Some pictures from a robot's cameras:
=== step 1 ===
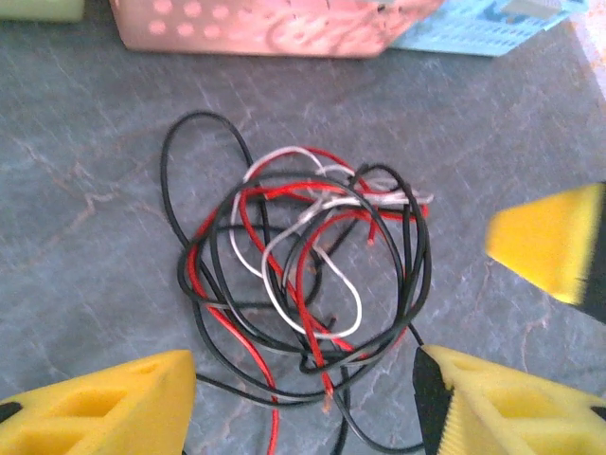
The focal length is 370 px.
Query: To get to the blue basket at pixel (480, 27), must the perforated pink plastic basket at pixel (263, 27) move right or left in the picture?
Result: right
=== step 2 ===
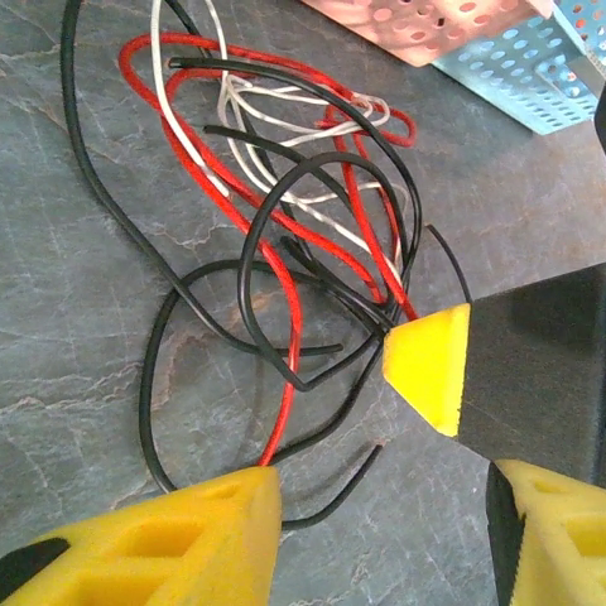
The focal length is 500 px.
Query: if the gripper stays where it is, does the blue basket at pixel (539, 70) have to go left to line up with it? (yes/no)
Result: Yes.
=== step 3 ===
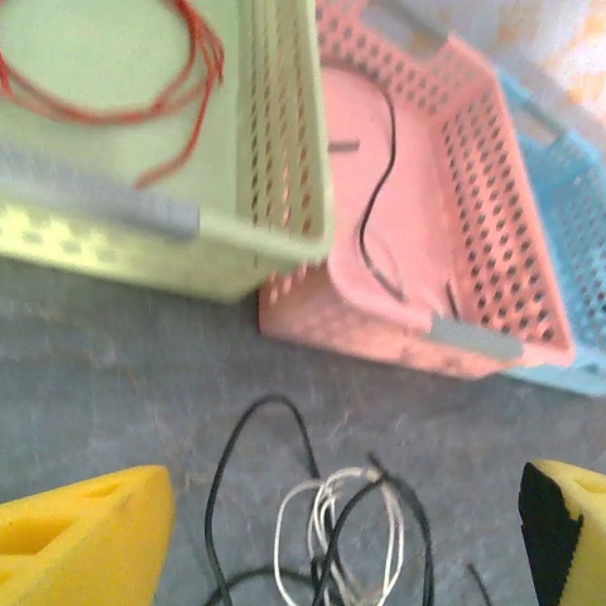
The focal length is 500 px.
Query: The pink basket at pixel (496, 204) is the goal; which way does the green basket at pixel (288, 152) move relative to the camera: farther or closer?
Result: farther
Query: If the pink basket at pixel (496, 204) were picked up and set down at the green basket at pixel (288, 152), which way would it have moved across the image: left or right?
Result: left
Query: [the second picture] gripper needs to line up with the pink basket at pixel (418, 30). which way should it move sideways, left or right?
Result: right
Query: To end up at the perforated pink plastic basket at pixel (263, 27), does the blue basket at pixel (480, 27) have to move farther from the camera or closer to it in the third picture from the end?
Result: closer
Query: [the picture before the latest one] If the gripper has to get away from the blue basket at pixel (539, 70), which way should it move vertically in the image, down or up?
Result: down
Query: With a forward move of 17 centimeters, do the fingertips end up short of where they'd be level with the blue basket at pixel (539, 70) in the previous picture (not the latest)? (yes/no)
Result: Yes.
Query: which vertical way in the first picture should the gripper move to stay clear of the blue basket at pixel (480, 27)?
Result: down
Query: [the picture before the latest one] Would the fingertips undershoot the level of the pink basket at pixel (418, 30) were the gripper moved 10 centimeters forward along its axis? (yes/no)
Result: Yes.
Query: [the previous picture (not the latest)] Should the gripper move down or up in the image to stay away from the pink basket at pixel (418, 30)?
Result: down
